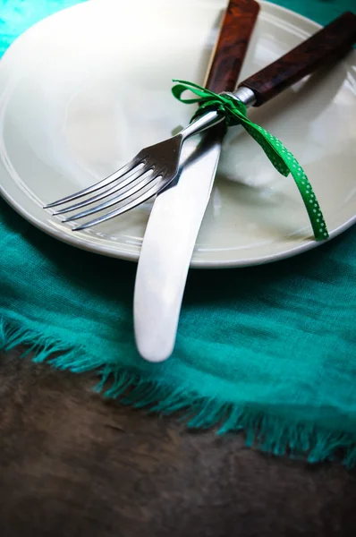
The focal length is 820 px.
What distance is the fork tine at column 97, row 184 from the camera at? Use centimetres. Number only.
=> 43.3
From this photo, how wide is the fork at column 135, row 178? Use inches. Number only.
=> 0.9
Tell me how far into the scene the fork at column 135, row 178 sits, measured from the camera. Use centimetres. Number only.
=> 43.3
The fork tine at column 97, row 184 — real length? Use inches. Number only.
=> 2.2
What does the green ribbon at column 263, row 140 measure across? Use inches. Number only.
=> 0.3
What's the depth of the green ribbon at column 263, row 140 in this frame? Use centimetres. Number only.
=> 45.0
